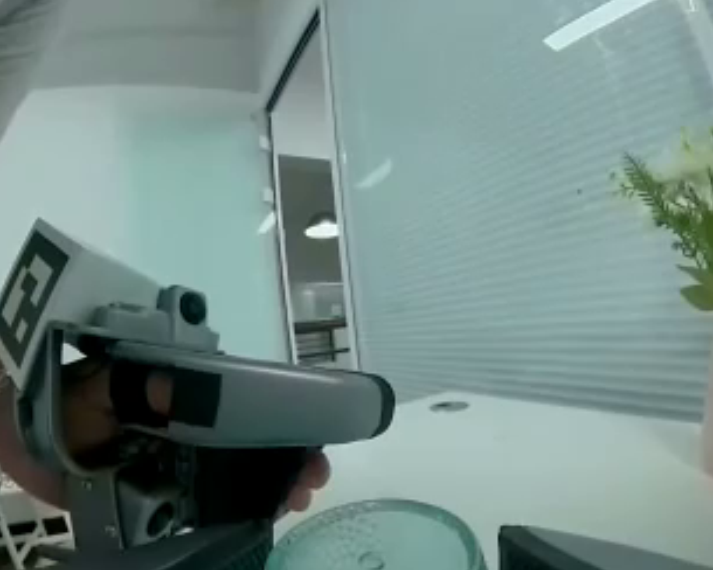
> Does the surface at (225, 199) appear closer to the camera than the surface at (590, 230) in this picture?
no
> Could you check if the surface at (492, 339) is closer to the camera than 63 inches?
yes
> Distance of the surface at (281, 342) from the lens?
From the lens, the surface at (281, 342) is about 80.4 inches away.
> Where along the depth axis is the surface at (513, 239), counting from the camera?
The surface at (513, 239) lies at roughly 25.9 inches from the camera.
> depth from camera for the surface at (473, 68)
The estimated depth of the surface at (473, 68) from the camera is 28.5 inches.
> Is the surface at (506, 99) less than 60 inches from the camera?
yes
